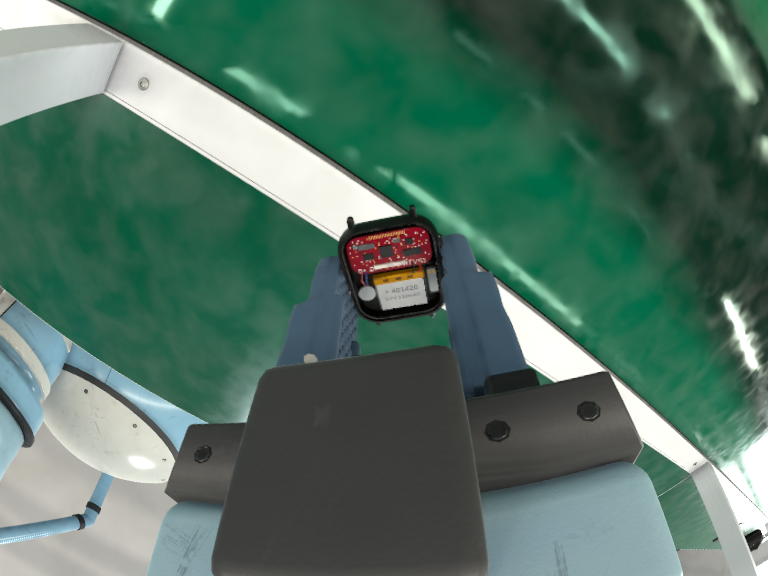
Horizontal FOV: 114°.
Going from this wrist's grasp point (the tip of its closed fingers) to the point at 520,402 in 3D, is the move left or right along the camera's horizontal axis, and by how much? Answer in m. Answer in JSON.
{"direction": "right", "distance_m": 0.021}

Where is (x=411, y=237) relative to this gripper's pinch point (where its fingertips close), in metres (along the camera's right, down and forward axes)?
(0.005, -0.013, -0.018)

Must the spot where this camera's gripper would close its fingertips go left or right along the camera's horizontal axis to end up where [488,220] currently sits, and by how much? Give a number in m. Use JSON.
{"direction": "right", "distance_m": 0.067}

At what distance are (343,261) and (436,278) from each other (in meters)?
0.036

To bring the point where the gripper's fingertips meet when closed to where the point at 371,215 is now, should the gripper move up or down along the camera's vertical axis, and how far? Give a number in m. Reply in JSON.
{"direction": "up", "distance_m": 0.042}

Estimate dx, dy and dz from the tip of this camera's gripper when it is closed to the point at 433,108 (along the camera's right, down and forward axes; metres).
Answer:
(0.025, -0.103, 0.058)

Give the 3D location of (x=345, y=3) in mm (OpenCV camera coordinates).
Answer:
(-22, -164, 181)

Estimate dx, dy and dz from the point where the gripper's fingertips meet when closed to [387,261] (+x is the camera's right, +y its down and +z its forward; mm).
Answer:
(-4, -4, -12)

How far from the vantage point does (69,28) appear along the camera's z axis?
145 mm

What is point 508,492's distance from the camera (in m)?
0.055

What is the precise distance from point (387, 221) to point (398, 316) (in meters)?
0.043

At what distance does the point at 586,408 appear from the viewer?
0.205 ft

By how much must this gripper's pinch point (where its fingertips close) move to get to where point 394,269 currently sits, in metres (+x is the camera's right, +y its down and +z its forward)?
(-0.001, -0.002, -0.006)

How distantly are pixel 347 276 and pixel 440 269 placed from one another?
35mm

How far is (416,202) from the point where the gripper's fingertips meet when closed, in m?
0.107

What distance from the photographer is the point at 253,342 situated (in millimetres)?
316

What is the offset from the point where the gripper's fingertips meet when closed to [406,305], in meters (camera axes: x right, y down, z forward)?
(0.004, 0.013, -0.001)

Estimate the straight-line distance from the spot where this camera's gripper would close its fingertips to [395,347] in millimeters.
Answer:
167

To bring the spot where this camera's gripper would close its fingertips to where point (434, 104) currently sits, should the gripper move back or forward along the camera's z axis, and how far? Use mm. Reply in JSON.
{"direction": "forward", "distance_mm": 57}

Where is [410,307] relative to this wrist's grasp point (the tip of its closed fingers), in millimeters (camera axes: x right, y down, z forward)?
(6, 14, 3)
